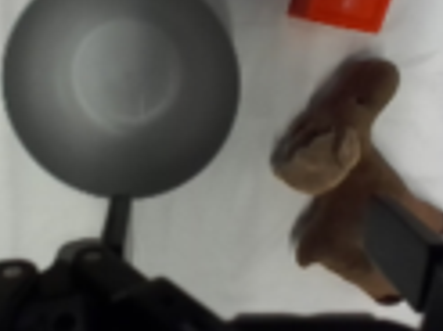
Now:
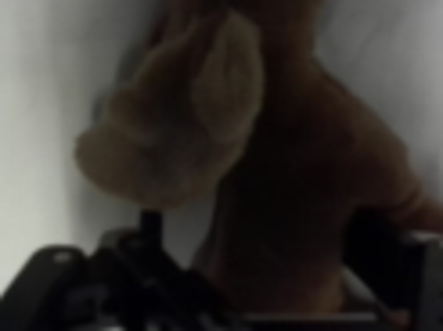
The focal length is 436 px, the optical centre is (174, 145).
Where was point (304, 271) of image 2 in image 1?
[343, 209]
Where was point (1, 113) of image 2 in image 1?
hidden
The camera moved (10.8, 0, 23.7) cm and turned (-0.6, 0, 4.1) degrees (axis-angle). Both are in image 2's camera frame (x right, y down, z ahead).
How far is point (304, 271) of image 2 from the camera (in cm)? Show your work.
Same point in image 1: (343, 209)
Lens distortion: small
With the camera's turn undone = (343, 209) rotated by (0.6, 0, -4.1) degrees = (347, 192)
Parallax in y = 192 - 271 = -79 px
Pixels from centre = 192 - 145 = 47 px
Depth = (focal length · move down - pixels from centre · move ahead) / parallax = (436 · 0 - 47 · 23.7) / (-79) = (0 - 1113.9) / (-79) = -1113.9 / (-79) = 14.1 cm
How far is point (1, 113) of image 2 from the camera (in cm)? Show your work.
Same point in image 1: hidden, so can't triangulate
Estimated depth ≈ 15.9 cm
